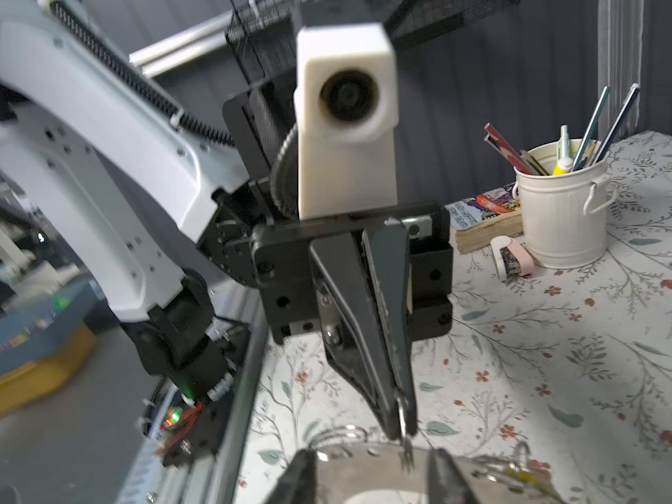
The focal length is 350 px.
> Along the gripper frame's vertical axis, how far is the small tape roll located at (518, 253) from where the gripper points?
down: 9.3 cm
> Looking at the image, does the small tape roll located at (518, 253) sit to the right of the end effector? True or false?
true
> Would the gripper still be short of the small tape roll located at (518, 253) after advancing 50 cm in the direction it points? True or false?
false
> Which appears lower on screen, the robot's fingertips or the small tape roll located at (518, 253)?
the robot's fingertips
